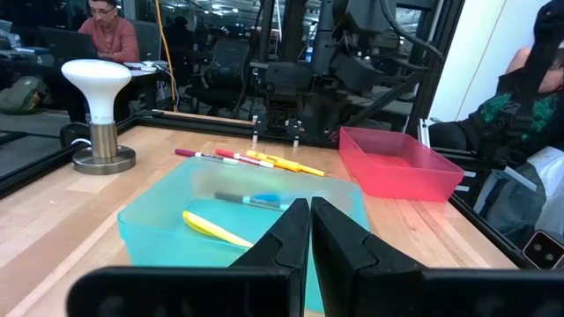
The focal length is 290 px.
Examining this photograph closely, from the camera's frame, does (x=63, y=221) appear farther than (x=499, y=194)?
No

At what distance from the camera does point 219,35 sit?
3328mm

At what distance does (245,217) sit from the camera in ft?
1.385

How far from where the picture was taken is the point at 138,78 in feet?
6.128

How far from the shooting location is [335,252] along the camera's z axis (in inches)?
2.94

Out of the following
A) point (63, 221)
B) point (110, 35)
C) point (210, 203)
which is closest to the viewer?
point (63, 221)

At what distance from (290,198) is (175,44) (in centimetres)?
345.3

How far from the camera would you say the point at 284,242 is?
0.069m

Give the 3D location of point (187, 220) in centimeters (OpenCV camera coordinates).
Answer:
(-12.7, 7.7, 37.0)

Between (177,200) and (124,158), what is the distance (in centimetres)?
19.3

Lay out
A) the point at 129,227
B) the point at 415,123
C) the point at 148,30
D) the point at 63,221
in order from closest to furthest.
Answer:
the point at 129,227, the point at 63,221, the point at 415,123, the point at 148,30

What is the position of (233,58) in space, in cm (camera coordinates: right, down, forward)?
(-55.8, -113.5, 313.7)

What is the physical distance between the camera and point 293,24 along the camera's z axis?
65.3cm

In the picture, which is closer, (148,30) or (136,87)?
(136,87)

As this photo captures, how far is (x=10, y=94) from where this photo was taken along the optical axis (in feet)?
9.933

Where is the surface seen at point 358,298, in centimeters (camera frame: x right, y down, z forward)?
(1.6, 2.9, 6.1)

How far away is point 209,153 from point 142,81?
1688mm

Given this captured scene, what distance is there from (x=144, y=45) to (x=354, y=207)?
285.9 cm

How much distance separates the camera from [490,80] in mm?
2703

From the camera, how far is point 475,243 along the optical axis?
0.444 m

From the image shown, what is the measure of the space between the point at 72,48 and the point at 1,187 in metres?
2.032

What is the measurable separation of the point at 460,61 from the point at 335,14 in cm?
304.7

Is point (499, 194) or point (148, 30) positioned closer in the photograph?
point (499, 194)
